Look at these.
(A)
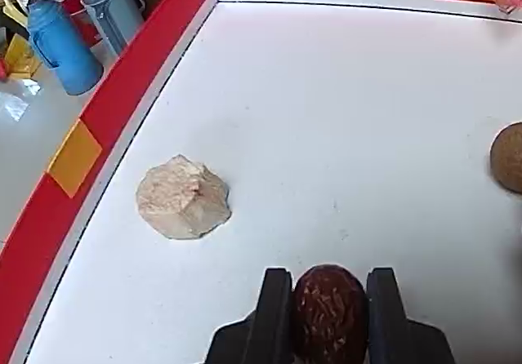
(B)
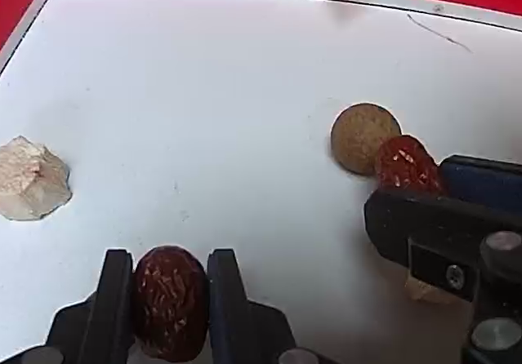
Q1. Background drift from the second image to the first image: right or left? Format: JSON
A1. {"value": "right"}

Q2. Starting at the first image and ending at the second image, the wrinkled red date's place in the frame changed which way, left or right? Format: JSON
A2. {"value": "left"}

